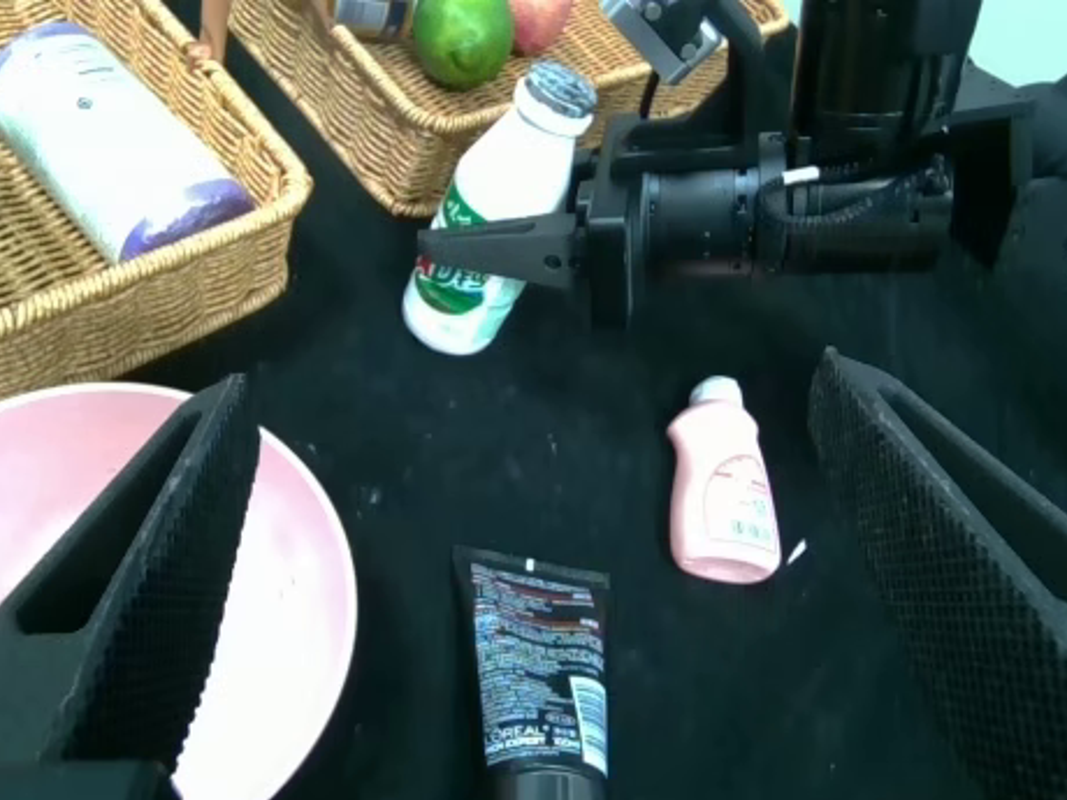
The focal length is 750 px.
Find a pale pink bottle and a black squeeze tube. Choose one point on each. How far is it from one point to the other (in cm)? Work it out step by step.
Pale pink bottle: pixel (727, 536), depth ≈ 35.8 cm
Black squeeze tube: pixel (530, 601), depth ≈ 32.3 cm
Gap in the image plane ≈ 9.9 cm
Depth gap = 35.8 - 32.3 = 3.5 cm
Straight-line distance = √(gap in the image plane² + depth gap²) = √(9.9² + 3.5²) = 10.5 cm
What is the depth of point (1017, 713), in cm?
7.6
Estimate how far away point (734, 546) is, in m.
0.356
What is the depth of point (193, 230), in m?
0.312
